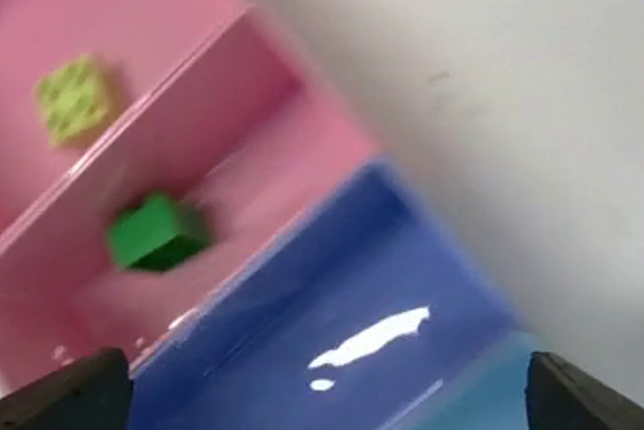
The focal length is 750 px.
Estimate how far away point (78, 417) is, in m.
0.126
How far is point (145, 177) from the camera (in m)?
0.314
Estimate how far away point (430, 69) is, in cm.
32.2
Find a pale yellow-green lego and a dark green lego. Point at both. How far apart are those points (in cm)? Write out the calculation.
Pale yellow-green lego: pixel (76, 97), depth ≈ 34.1 cm
Dark green lego: pixel (152, 236), depth ≈ 31.4 cm
Gap across the image ≈ 7.8 cm
Depth gap = 34.1 − 31.4 = 2.7 cm
Distance = √(gap across the image² + depth gap²) = √(7.8² + 2.7²) = 8.3 cm
